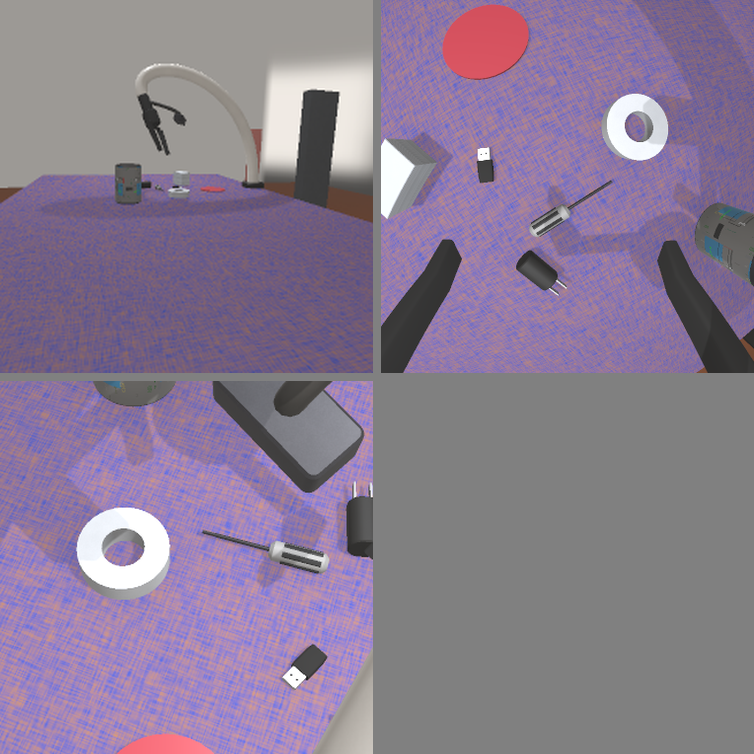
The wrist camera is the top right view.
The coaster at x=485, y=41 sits 22.3 centimeters from the gripper's fingertips.
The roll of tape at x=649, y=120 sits 18.2 centimeters from the gripper's fingertips.
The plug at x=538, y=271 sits 13.1 centimeters from the gripper's fingertips.
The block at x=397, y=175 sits 16.0 centimeters from the gripper's fingertips.
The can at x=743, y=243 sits 20.1 centimeters from the gripper's fingertips.
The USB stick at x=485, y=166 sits 14.5 centimeters from the gripper's fingertips.
